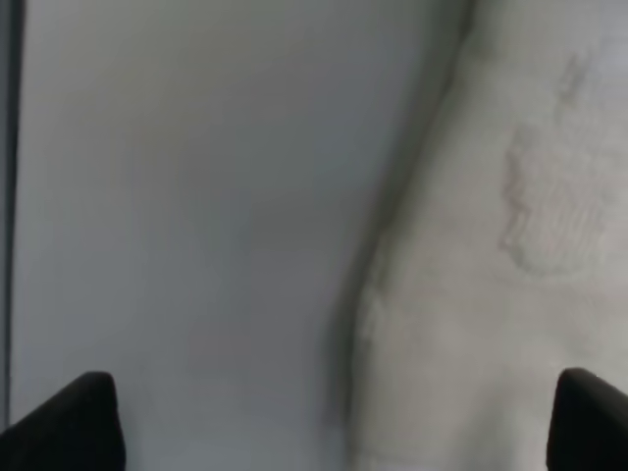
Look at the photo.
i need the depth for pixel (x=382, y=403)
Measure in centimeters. 12.9 cm
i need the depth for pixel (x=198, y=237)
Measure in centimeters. 13.0 cm
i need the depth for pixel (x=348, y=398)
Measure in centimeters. 14.1 cm
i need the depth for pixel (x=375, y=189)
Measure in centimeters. 12.6 cm
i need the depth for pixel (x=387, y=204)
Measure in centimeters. 12.7 cm
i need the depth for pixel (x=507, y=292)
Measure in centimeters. 12.6 cm
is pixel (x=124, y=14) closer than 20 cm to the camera yes
